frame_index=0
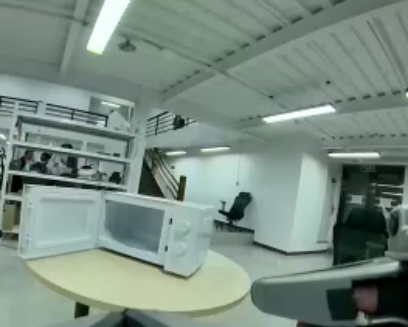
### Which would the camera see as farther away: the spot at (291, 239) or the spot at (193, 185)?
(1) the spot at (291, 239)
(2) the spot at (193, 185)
2

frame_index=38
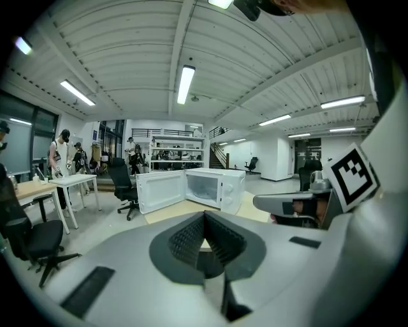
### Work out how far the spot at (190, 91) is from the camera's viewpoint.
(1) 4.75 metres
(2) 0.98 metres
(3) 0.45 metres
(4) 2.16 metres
4

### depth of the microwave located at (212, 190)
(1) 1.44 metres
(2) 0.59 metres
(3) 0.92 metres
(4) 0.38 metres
3

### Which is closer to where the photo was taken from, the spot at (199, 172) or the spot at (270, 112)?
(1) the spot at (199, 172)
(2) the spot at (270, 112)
1

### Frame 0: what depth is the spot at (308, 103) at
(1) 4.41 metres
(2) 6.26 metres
1

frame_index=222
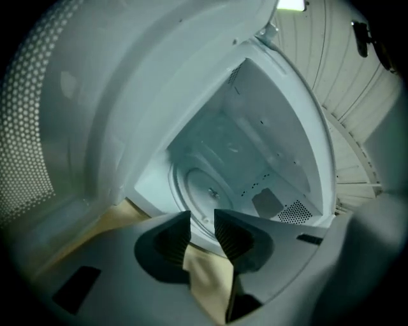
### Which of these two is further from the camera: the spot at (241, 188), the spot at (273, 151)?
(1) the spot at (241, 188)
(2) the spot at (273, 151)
1

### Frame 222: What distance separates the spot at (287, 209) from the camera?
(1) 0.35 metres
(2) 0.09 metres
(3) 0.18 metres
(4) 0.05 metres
3

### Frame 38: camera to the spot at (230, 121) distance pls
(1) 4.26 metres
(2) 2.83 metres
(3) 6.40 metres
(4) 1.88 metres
1

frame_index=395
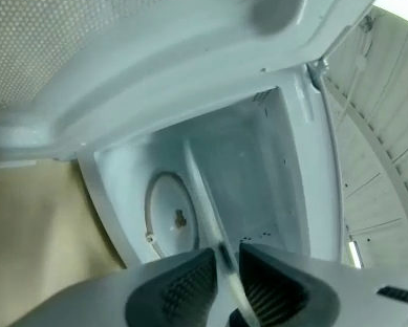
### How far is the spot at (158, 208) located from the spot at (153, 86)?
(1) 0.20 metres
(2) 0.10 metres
1

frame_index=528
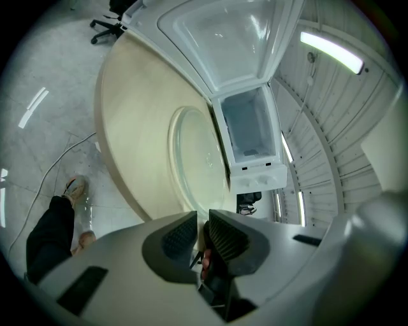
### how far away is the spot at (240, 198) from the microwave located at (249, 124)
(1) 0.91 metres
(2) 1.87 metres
2

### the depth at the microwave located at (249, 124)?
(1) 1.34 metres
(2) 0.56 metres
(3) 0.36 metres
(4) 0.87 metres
2

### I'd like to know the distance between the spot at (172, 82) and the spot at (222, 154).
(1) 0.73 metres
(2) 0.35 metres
2

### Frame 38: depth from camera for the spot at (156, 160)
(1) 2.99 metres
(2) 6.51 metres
1

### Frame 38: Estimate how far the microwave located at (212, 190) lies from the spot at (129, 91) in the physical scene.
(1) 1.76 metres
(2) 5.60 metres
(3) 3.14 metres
3

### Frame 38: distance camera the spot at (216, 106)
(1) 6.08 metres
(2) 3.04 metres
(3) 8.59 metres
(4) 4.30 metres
2

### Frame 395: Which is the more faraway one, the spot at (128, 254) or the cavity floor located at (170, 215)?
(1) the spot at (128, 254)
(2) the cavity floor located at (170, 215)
2

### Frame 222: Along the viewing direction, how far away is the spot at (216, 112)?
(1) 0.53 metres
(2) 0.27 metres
2

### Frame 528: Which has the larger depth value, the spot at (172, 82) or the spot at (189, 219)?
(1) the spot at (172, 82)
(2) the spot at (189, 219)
1

